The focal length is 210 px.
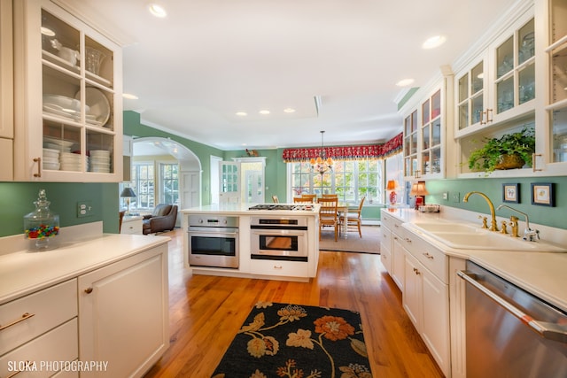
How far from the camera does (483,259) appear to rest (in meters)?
1.13

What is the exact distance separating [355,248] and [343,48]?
11.7 ft

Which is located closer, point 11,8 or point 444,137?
point 11,8

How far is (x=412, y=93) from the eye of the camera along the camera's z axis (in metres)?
2.97

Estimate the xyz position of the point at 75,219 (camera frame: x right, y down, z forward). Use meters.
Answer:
(-1.54, 0.23, 1.59)

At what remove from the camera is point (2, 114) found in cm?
103

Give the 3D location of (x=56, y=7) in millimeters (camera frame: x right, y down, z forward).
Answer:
(-1265, -1011, 1196)

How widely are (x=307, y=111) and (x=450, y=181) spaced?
2.01 meters

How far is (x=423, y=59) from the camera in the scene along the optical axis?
190cm

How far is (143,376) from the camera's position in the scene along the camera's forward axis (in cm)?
143

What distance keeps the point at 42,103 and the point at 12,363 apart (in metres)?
1.18

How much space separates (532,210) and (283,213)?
2103 millimetres

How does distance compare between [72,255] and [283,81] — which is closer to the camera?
[72,255]

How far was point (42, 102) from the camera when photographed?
1.16 meters

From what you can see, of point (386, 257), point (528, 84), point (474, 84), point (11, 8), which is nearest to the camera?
point (11, 8)

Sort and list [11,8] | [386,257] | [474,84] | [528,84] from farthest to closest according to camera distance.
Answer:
[386,257]
[474,84]
[528,84]
[11,8]

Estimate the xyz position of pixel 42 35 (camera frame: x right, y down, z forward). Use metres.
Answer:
(-1.30, -0.83, 1.16)

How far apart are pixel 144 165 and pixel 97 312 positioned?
7.69m

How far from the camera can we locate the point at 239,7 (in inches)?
51.9

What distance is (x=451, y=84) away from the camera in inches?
81.6

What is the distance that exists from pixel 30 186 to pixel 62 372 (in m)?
1.11

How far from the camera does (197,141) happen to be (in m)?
6.30

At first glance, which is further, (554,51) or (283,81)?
(283,81)
